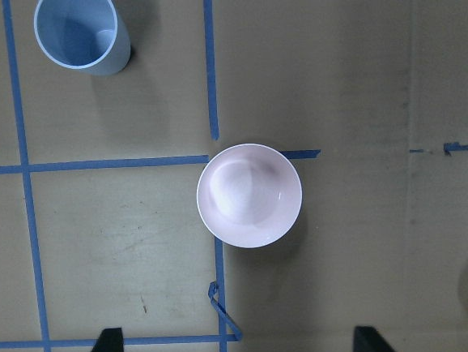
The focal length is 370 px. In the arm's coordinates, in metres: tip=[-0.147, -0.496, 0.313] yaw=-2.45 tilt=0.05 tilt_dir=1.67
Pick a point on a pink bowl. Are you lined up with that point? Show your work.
Pink bowl: at (249, 195)
Where the gripper would land: (228, 204)
Error right in the picture ≈ 0.027 m
Error up in the picture ≈ 0.012 m
Picture right, in the arm's axes = (cos(yaw), sin(yaw)) = (cos(-2.45), sin(-2.45)) = (-0.770, -0.638)
Picture up, in the arm's axes = (-sin(yaw), cos(yaw)) = (0.638, -0.770)
Move = error right × picture right + error up × picture up = 0.027 × (-0.770, -0.638) + 0.012 × (0.638, -0.770) = (-0.013, -0.026) m
Goal = tip + move = (-0.147, -0.496) + (-0.013, -0.026) = (-0.160, -0.522) m
Length of the move = √((-0.013)² + (-0.026)²) = 0.029 m
Lined up (within 0.02 m)? 0.029 ≥ 0.02, so no
